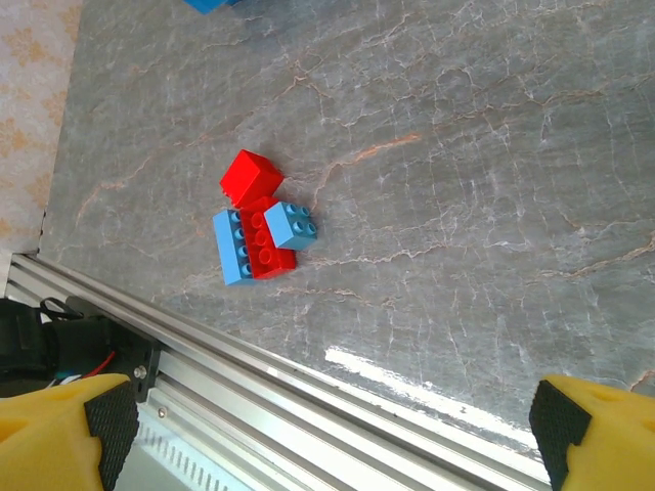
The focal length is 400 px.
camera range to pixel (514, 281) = 25 cm
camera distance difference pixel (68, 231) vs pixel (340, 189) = 23 cm
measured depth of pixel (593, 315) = 23 cm
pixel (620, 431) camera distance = 7 cm
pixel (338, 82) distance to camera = 33 cm
